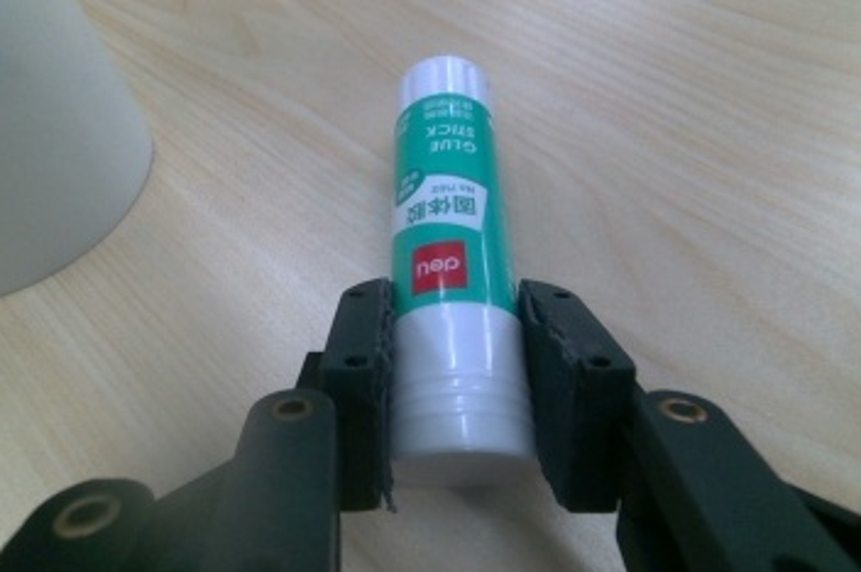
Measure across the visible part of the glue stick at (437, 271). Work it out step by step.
True span ≈ 2.1 cm
Endpoints: (394, 275), (509, 266)
Span in the image = √((509 − 394)² + (275 − 266)²) = 115 px
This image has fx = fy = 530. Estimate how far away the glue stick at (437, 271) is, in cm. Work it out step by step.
Distance = focal length × true span ÷ span in the image = 530 × 2.1 ÷ 115 = 9.7 cm
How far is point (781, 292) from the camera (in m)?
0.121
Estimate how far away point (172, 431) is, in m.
0.112
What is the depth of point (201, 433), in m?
0.111
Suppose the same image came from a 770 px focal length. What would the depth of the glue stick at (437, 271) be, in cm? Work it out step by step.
Distance = focal length × true span ÷ span in the image = 770 × 2.1 ÷ 115 = 14.1 cm
